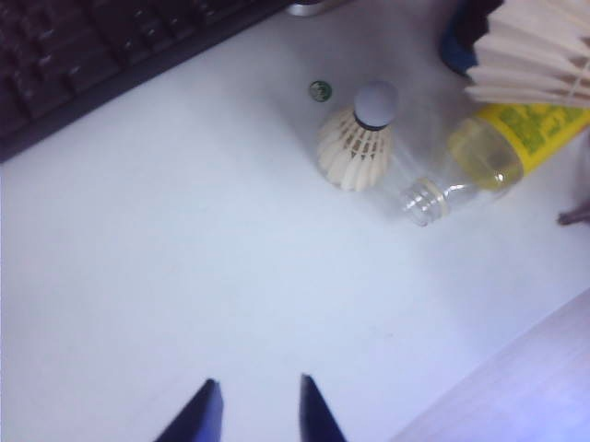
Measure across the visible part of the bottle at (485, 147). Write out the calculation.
Actual span ≈ 5.5 cm
Edge pixels: (464, 120), (515, 183)
Apparent span = √((515 - 464)² + (183 - 120)²) = 81 px
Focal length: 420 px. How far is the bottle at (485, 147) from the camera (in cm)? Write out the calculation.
Depth = focal length · actual span / apparent span = 420 · 5.5 / 81 = 28.5 cm
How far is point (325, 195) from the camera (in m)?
0.32
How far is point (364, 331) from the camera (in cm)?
29.7
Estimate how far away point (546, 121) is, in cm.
27.9
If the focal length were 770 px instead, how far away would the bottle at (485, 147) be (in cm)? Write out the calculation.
Depth = focal length · actual span / apparent span = 770 · 5.5 / 81 = 52.3 cm
